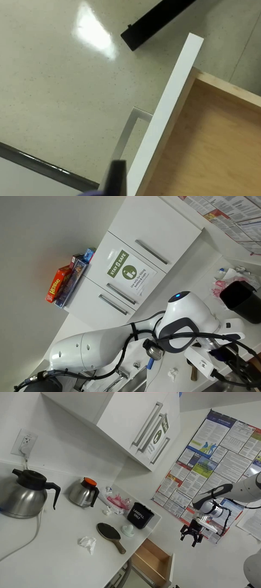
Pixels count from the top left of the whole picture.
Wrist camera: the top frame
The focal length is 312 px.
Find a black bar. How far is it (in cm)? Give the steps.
Pixel: (156, 21)
Edge pixels: (161, 1), (174, 17)
Size in the image = √((174 − 161)² + (17 − 1)²) = 21 px
Actual size ≈ 7.2 cm
Distance = focal length × actual size ÷ size in the image = 312 × 7.2 ÷ 21 = 107.0 cm
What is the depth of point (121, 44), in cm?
123.1
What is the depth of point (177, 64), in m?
0.388
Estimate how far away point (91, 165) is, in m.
1.288
